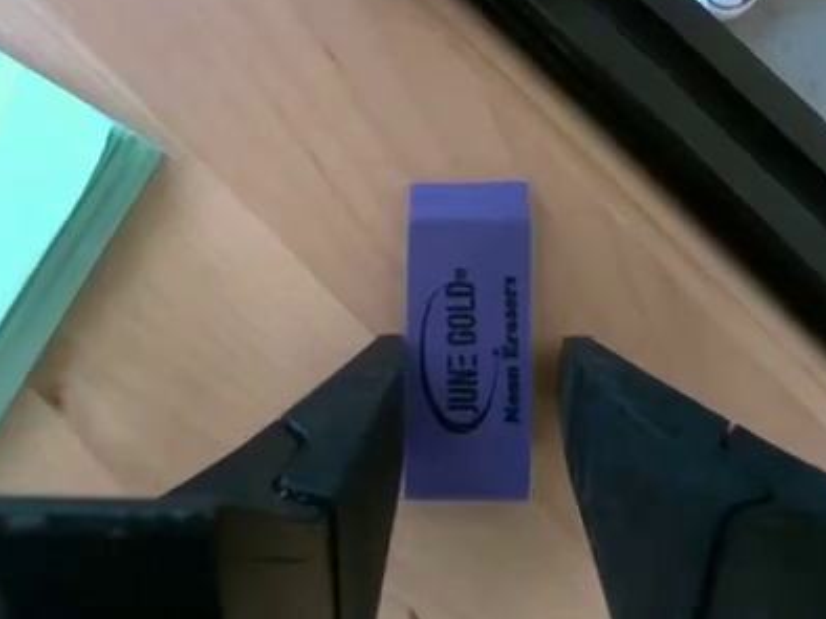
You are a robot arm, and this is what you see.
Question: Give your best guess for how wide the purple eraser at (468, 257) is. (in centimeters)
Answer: 1.6 centimeters

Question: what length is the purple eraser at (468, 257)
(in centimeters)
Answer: 4.2 centimeters

